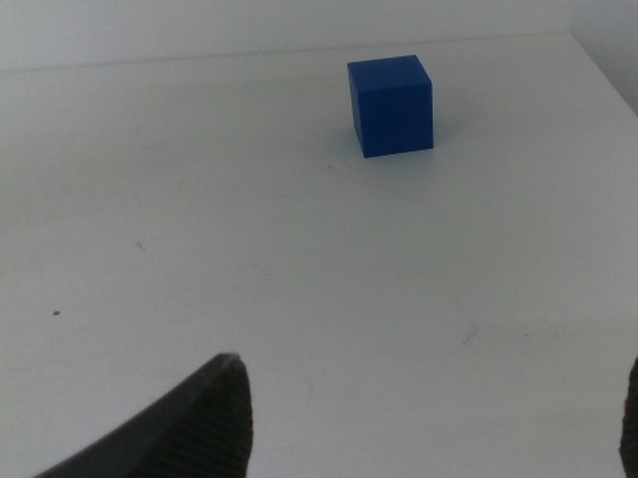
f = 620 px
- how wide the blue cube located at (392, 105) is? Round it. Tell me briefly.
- Maybe 5 centimeters.
